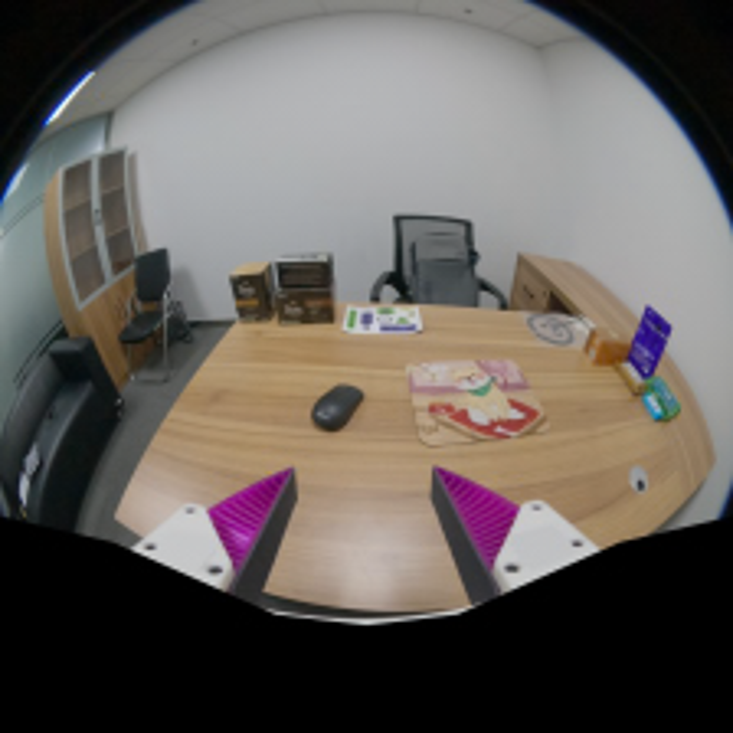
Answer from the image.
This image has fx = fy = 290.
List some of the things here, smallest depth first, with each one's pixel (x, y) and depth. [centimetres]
- black computer mouse: [338, 404], 47.3 cm
- cartoon mouse pad: [456, 400], 50.6 cm
- brown cardboard box: [250, 283], 67.4 cm
- brown cardboard box: [296, 305], 69.7 cm
- wooden cabinet: [535, 289], 120.7 cm
- black office chair: [433, 260], 126.3 cm
- black office chair: [152, 305], 184.8 cm

